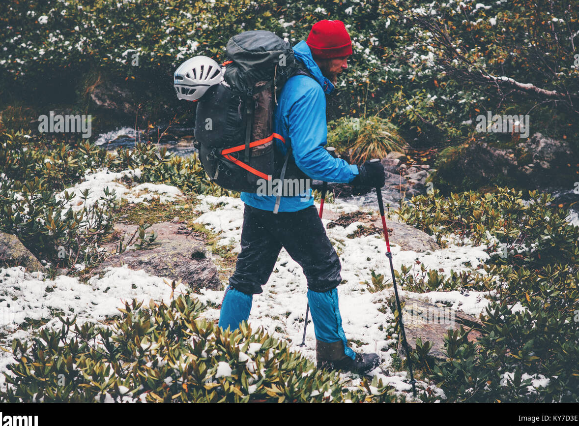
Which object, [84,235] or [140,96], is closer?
[84,235]

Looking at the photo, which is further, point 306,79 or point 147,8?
point 147,8

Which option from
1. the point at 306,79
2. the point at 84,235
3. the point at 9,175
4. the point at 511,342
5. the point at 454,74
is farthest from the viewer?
the point at 454,74

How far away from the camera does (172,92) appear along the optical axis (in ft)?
72.0

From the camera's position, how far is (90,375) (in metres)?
6.87

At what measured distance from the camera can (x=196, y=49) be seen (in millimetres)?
20702

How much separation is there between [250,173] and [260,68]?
0.77m

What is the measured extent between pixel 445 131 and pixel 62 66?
845 cm

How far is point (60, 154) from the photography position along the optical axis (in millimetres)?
16834

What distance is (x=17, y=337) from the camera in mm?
9135

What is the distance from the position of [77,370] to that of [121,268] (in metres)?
4.64

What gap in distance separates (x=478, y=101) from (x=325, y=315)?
39.8 feet

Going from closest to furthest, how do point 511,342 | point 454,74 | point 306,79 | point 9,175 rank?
point 306,79, point 511,342, point 9,175, point 454,74

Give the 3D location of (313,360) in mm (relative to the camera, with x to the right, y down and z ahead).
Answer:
(222, 1350, 9215)

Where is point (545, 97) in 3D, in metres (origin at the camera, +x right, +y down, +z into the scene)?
(4.52, -2.03, 17.81)

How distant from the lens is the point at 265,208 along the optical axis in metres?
7.76

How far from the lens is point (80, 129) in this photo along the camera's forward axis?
2166 cm

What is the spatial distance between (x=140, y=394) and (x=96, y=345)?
5.16 feet

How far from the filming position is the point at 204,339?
7267mm

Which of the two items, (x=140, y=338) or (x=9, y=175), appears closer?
(x=140, y=338)

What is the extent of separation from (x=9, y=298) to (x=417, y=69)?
12.2 m

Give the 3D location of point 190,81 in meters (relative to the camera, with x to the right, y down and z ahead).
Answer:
(-0.69, -0.92, 7.04)

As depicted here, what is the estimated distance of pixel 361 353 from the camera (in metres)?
9.50
